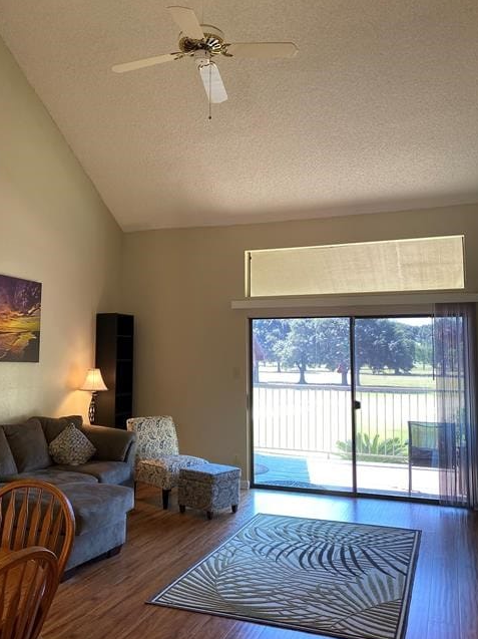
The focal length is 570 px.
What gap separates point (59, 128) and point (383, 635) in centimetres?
575

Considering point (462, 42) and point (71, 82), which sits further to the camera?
point (71, 82)

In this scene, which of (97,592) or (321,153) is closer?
(97,592)

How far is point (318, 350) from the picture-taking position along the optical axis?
6.83 m

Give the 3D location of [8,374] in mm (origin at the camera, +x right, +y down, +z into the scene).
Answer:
(-2295, 548, 5577)

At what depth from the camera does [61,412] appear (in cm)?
636

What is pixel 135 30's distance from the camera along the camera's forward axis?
504 centimetres

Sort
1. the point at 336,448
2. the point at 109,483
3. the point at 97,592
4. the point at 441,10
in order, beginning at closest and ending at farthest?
1. the point at 97,592
2. the point at 441,10
3. the point at 109,483
4. the point at 336,448

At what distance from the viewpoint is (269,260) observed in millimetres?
7151

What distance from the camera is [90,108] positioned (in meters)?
5.96

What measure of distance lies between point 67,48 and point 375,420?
5.08 m

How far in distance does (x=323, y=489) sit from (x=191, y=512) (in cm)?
178

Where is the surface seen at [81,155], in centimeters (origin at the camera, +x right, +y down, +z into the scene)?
(-187, -194, 665)

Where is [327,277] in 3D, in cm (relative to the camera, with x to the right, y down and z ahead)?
(106, -51, 684)

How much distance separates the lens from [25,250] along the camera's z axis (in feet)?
19.1

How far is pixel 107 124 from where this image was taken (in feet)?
20.1

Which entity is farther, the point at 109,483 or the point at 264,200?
the point at 264,200

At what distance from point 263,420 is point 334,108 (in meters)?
3.68

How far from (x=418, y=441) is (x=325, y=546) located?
7.07 feet

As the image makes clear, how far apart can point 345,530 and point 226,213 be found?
12.8 ft

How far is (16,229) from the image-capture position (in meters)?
5.69

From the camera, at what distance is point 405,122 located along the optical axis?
548 cm

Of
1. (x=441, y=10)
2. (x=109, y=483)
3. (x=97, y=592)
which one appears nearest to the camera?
(x=97, y=592)
